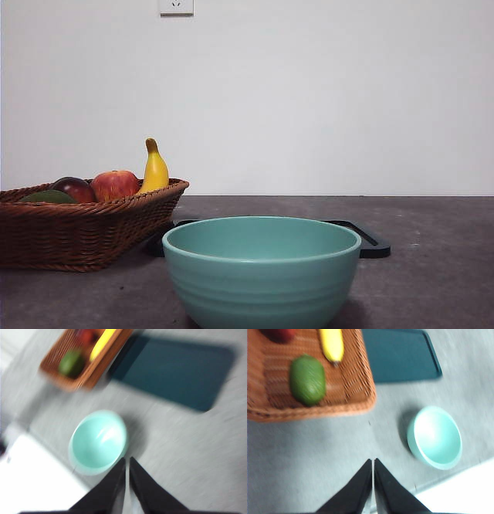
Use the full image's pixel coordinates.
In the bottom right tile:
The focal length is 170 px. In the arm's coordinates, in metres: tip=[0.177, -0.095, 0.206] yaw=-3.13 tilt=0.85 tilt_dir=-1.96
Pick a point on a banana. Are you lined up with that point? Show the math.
Banana: pixel (332, 344)
Spot straight below the gripper: (326, 482)
Offset right in the picture ≈ -0.021 m, after correcting for the viewing angle (in raw pixels, the point is right of the landing spot)
Offset up in the picture ≈ 0.229 m
Picture right, in the arm's axes = (cos(yaw), sin(yaw)) = (cos(-3.13), sin(-3.13)) = (-1.000, -0.012)
Picture up, in the arm's axes = (-sin(yaw), cos(yaw)) = (0.012, -1.000)
Move = offset right · picture right + offset up · picture up = -0.021 · (-1.000, -0.012) + 0.229 · (0.012, -1.000) = (0.024, -0.229) m
Goal = tip + move = (0.177, -0.095) + (0.024, -0.229) = (0.201, -0.324) m
Length of the move = √(0.024² + (-0.229)²) = 0.230 m
Lined up (within 0.02 m)? 0.230 ≥ 0.02, so no
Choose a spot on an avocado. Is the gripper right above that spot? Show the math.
Avocado: pixel (307, 380)
Spot straight below the gripper: (326, 482)
Offset right in the picture ≈ -0.052 m
Offset up in the picture ≈ 0.139 m
Picture right, in the arm's axes = (cos(yaw), sin(yaw)) = (cos(-3.13), sin(-3.13)) = (-1.000, -0.012)
Picture up, in the arm's axes = (-sin(yaw), cos(yaw)) = (0.012, -1.000)
Move = offset right · picture right + offset up · picture up = -0.052 · (-1.000, -0.012) + 0.139 · (0.012, -1.000) = (0.054, -0.138) m
Goal = tip + move = (0.177, -0.095) + (0.054, -0.138) = (0.231, -0.233) m
Length of the move = √(0.054² + (-0.138)²) = 0.148 m
Lined up (within 0.02 m)? 0.148 ≥ 0.02, so no
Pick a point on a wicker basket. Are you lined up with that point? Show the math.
Wicker basket: pixel (324, 408)
Spot straight below the gripper: (326, 482)
Offset right in the picture ≈ -0.024 m
Offset up in the picture ≈ 0.100 m
Picture right, in the arm's axes = (cos(yaw), sin(yaw)) = (cos(-3.13), sin(-3.13)) = (-1.000, -0.012)
Picture up, in the arm's axes = (-sin(yaw), cos(yaw)) = (0.012, -1.000)
Move = offset right · picture right + offset up · picture up = -0.024 · (-1.000, -0.012) + 0.100 · (0.012, -1.000) = (0.025, -0.100) m
Goal = tip + move = (0.177, -0.095) + (0.025, -0.100) = (0.202, -0.195) m
Length of the move = √(0.025² + (-0.100)²) = 0.103 m
Lined up (within 0.02 m)? 0.103 ≥ 0.02, so no
